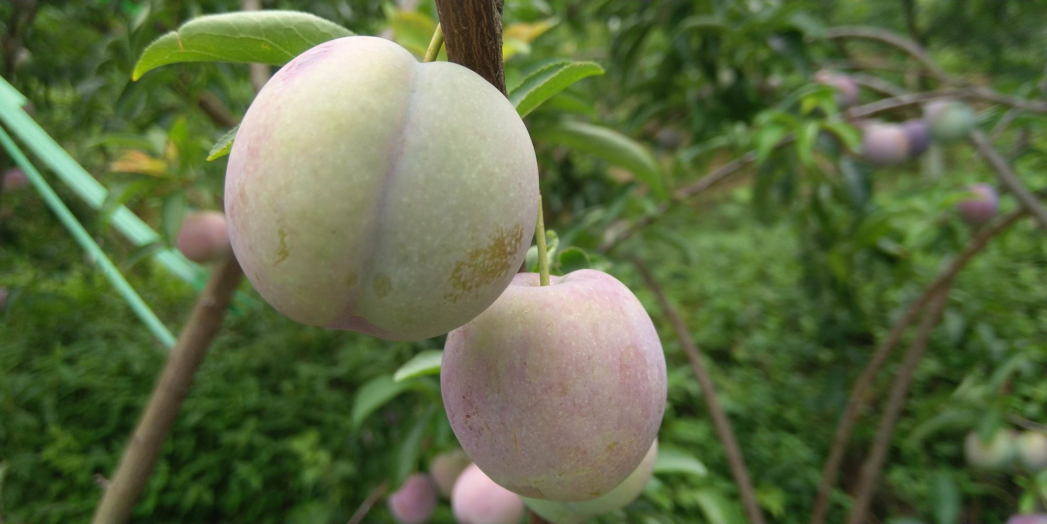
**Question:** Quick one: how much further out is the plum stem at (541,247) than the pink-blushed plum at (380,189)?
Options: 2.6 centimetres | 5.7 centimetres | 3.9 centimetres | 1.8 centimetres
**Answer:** 3.9 centimetres

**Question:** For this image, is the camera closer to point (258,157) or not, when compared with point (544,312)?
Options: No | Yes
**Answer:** Yes

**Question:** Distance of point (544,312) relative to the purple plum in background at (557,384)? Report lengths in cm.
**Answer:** 1.5 centimetres

